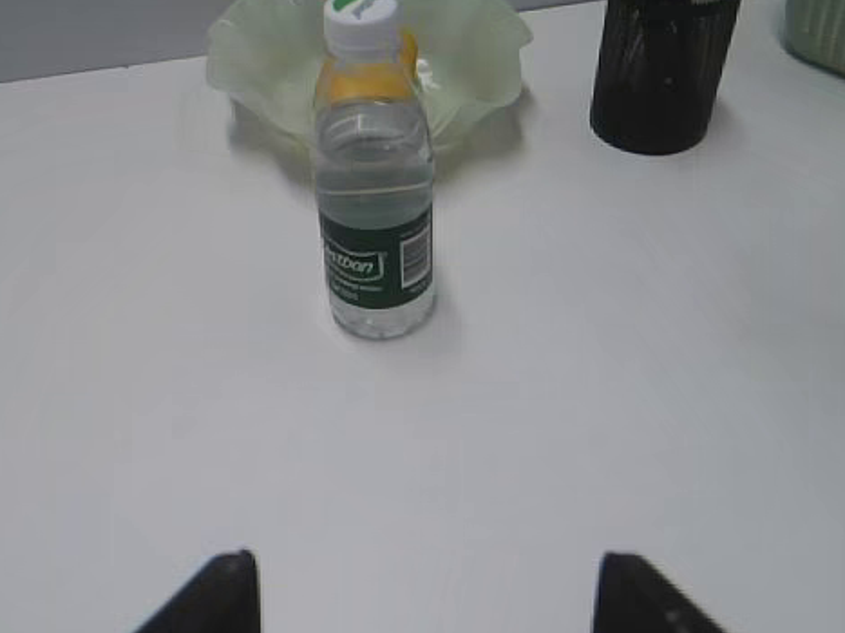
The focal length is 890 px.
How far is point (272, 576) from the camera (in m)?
0.39
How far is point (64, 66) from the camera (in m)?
0.66
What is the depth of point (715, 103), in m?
0.62
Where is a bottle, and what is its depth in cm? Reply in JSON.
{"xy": [373, 140], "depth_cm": 39.5}
